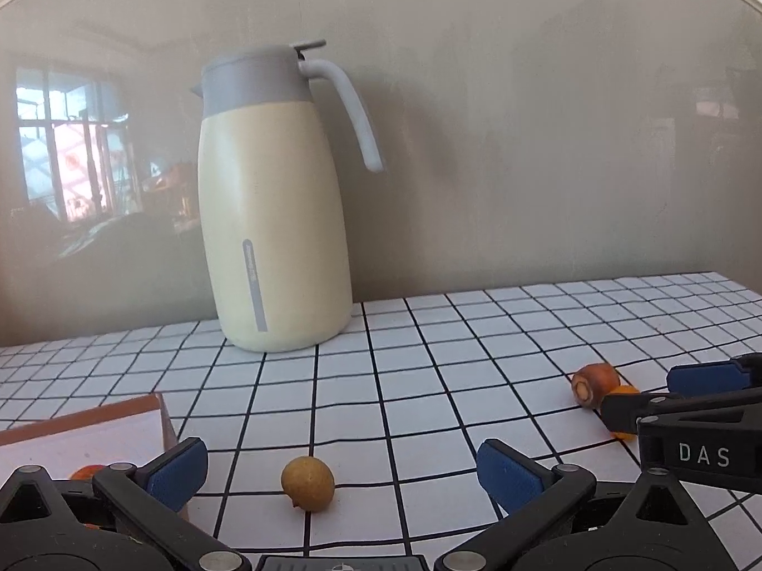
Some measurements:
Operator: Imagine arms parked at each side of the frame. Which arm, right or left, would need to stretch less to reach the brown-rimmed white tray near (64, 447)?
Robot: Left
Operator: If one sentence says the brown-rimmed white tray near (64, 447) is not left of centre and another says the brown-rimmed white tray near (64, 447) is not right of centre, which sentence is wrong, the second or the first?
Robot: The first
